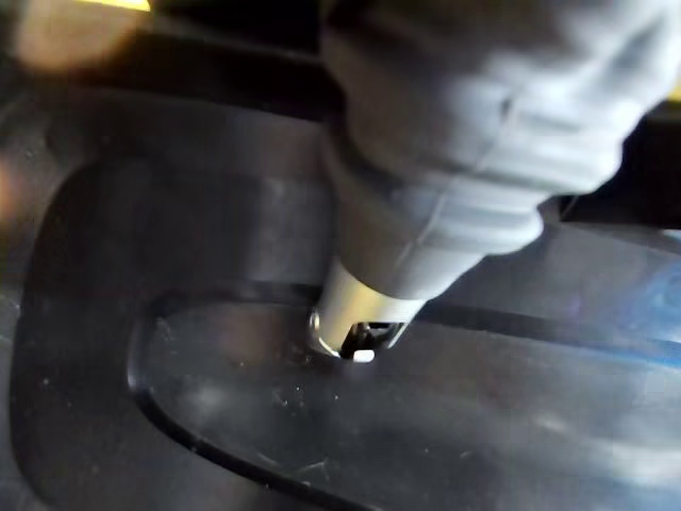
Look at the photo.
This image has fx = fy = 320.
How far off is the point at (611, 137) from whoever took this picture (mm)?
~61 millimetres
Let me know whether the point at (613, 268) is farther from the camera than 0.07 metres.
Yes
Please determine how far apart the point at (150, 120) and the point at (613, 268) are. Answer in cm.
~21.9 centimetres
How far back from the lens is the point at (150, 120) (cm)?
~14.5 centimetres
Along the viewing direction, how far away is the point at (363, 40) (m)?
~0.054 metres
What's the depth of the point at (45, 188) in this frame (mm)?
~153 millimetres
